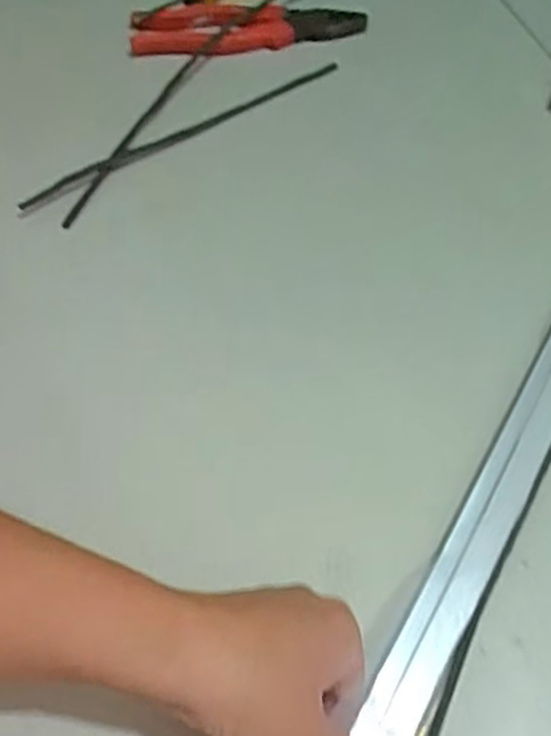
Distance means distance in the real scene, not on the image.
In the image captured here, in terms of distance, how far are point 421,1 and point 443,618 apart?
0.520m

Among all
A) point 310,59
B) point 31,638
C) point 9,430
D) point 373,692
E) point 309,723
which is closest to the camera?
point 31,638

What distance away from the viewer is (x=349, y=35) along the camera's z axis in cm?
62.5

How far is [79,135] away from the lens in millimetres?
1075

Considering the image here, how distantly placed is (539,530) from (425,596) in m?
0.074

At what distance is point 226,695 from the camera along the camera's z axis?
0.936 ft

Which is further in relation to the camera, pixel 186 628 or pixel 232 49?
pixel 232 49

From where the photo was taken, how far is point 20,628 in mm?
263

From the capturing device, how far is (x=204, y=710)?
0.288m

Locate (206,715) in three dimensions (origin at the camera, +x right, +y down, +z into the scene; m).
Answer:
(-0.025, 0.130, 0.291)

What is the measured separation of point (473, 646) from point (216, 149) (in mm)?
403

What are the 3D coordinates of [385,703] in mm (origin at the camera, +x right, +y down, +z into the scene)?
(50, 153, 354)

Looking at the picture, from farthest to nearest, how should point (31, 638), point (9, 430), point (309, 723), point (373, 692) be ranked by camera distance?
1. point (9, 430)
2. point (373, 692)
3. point (309, 723)
4. point (31, 638)

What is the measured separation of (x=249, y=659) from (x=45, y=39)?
81.7 centimetres

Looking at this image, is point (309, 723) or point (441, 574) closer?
point (309, 723)

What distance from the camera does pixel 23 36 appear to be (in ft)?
2.985

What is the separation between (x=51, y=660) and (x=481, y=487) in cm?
23.6

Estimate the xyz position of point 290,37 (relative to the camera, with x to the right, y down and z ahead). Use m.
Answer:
(0.013, -0.276, 0.635)

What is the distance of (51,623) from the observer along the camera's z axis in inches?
10.52

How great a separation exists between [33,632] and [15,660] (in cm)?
1.3

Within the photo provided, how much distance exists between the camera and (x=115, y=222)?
1.973ft

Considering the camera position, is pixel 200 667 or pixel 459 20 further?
pixel 459 20

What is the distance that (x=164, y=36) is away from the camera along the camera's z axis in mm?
642
